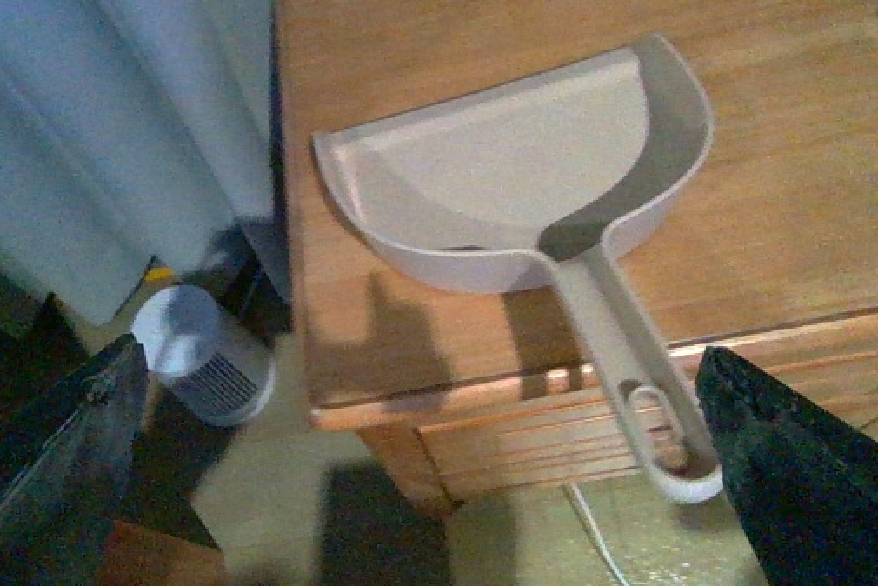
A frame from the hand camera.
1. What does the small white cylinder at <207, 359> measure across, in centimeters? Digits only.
11.2
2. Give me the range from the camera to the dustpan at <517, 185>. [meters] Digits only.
0.428
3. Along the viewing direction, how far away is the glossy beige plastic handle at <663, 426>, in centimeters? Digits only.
27.6
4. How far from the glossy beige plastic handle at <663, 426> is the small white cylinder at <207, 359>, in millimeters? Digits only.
604
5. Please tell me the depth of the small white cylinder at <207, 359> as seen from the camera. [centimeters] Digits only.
79.8
